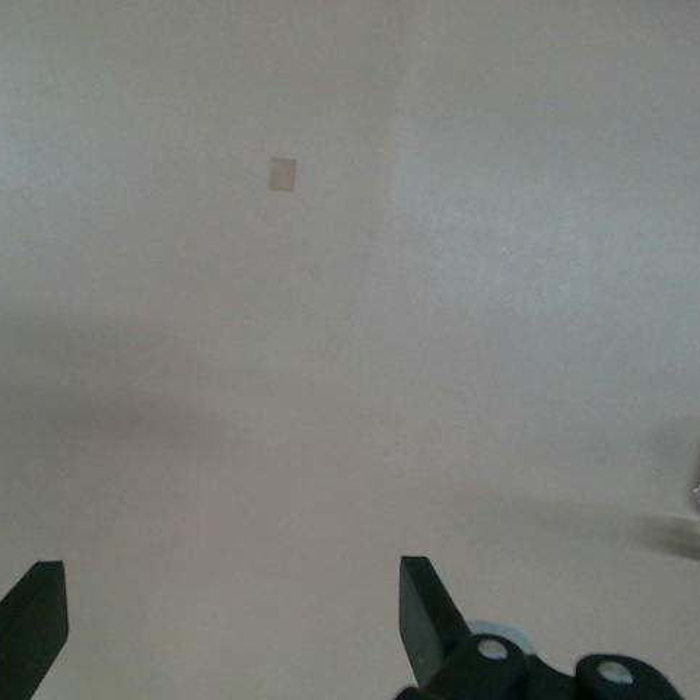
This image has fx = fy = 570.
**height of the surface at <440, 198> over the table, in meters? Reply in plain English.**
It's 0.000 metres up.

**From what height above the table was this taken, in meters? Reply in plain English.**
The camera is at 0.543 metres.

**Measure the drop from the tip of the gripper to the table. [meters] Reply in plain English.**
The tips are 0.390 metres up.

